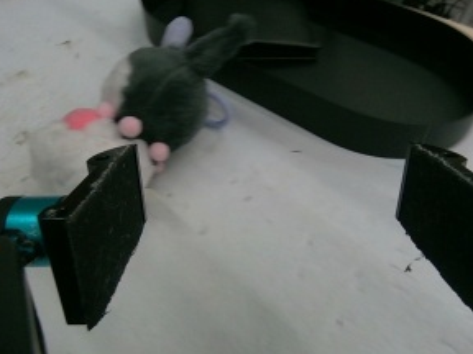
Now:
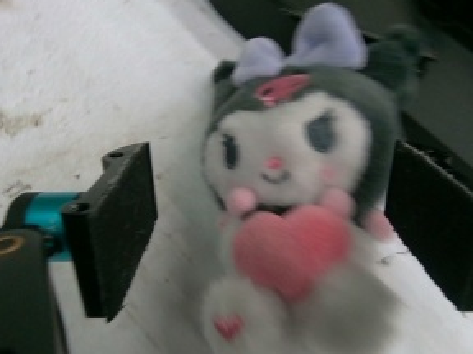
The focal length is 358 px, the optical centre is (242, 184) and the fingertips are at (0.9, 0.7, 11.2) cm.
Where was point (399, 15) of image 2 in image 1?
[293, 24]
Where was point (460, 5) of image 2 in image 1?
[341, 10]
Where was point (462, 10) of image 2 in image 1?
[343, 13]
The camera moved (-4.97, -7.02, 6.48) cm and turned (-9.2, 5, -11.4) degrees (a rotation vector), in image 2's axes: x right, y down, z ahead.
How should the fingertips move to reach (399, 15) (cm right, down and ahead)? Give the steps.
Match in image 1: (293, 24)
Lens distortion: small
With the camera's turn undone = (293, 24) rotated by (9.2, -5, 11.4) degrees = (303, -36)
Shift in x = 303 - 399 = -96 px
Pixels from centre = 303 - 242 = 61 px
Depth = (focal length * move right - pixels from centre * move ahead) / shift = (358 * (-4.97) - 61 * 6.48) / (-96) = (-1779.26 - 395.28) / (-96) = -2174.54 / (-96) = 22.7 cm
Right of the camera ~ 10.1 cm
Down from the camera ~ -10.9 cm
From the fingertips = (right, down, depth) - fingertips = (10.1, -10.9, 22.7) - (0.9, 0.7, 11.2) = (9.2, -11.6, 11.5) cm
Would closing now pinch that exact spot? no
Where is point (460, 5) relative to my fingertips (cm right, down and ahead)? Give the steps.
Match in image 1: (341, 10)
Lens distortion: small
With the camera's turn undone = (341, 10) rotated by (9.2, -5, 11.4) degrees = (356, -39)
Shift in x = 356 - 460 = -104 px
Pixels from centre = 356 - 242 = 114 px
Depth = (focal length * move right - pixels from centre * move ahead) / shift = (358 * (-4.97) - 114 * 6.48) / (-104) = (-1779.26 - 738.72) / (-104) = -2517.98 / (-104) = 24.2 cm
Right of the camera ~ 14.9 cm
Down from the camera ~ -12.3 cm
From the fingertips = (right, down, depth) - fingertips = (14.9, -12.3, 24.2) - (0.9, 0.7, 11.2) = (14.0, -13.0, 13.0) cm
Would closing now pinch that exact spot? no
